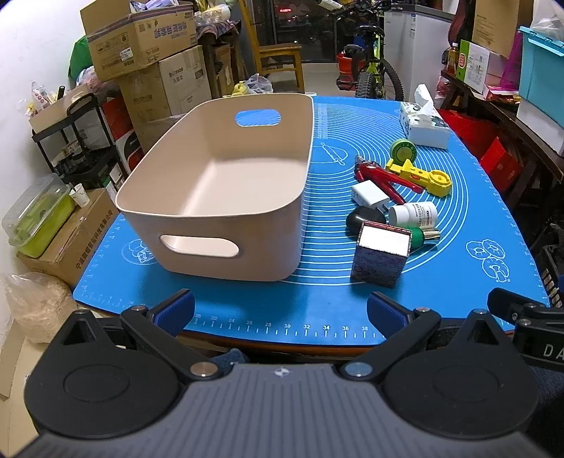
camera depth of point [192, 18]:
87.5 centimetres
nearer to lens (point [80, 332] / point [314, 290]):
point [80, 332]
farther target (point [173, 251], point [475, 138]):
point [475, 138]
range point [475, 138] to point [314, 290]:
113.6 centimetres
